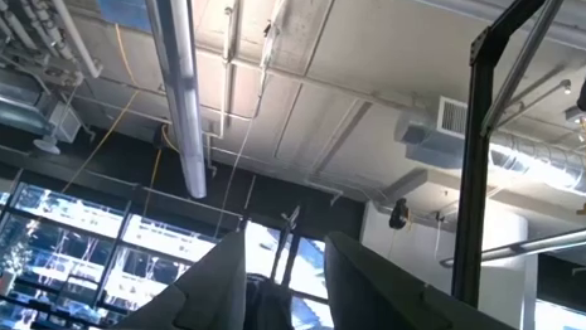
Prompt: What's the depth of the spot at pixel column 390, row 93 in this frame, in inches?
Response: 107.6 inches, roughly.

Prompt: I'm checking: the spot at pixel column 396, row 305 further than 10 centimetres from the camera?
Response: no

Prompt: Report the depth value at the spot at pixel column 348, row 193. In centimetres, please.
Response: Depth: 393.1 centimetres.

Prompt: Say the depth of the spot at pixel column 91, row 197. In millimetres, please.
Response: I'd say 3640 millimetres.

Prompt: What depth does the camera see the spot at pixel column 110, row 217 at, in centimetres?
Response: I'd say 360.3 centimetres.

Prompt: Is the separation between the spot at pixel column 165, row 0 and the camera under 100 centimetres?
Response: no

